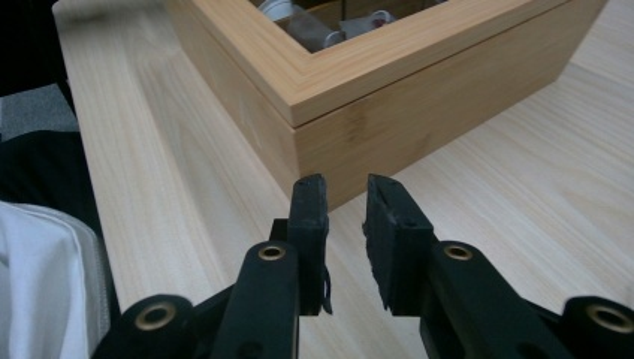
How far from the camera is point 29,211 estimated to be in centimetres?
21.7

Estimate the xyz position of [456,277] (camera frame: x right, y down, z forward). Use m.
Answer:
(0.027, 0.019, 0.063)

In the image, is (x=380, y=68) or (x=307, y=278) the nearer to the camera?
(x=307, y=278)

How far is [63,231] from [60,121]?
52.86 inches

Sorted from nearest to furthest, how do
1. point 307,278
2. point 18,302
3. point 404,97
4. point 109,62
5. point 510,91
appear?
point 307,278 < point 404,97 < point 18,302 < point 510,91 < point 109,62

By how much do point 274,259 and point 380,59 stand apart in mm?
98

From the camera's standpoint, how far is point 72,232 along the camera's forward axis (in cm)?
20.5

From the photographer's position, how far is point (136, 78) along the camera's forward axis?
28.2 cm

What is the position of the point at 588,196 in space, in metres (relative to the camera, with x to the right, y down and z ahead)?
(0.159, 0.010, 0.188)

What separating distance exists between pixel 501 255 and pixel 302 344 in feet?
0.366

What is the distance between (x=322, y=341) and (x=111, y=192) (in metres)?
0.161

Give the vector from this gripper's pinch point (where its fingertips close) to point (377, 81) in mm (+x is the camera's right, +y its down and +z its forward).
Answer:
(16, -47, 22)

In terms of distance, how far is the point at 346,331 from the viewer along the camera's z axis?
0.497ft

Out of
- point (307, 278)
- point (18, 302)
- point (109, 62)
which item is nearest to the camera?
point (307, 278)

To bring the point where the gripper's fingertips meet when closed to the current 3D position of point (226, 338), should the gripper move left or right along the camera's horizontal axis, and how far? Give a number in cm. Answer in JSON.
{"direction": "left", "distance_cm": 2.3}

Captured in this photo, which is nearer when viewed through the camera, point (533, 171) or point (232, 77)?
point (232, 77)

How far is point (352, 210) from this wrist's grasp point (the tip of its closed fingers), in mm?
80

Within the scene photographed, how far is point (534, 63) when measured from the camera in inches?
8.22

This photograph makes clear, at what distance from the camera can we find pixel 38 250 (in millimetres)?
196

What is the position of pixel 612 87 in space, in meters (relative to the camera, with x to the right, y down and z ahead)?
(0.224, -0.069, 0.244)

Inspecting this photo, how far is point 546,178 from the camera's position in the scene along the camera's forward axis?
0.197 m

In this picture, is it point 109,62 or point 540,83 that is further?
point 109,62

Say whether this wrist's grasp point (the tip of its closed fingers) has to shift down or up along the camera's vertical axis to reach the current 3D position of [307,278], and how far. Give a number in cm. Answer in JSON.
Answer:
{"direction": "down", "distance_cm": 1.7}

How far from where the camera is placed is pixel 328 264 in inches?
6.76

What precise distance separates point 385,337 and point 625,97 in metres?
0.252

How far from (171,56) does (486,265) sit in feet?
1.045

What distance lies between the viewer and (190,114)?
24.9 centimetres
